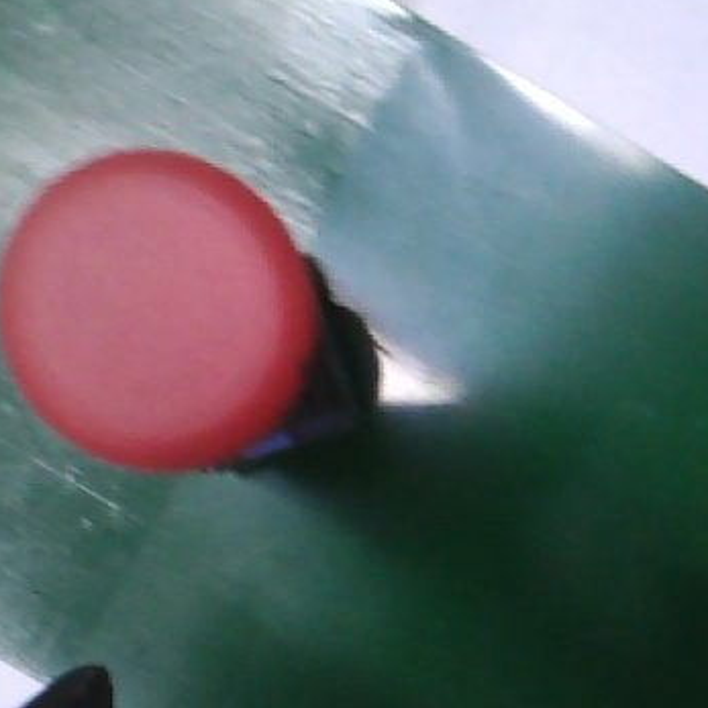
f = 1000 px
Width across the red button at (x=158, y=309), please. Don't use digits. Three centimetres.
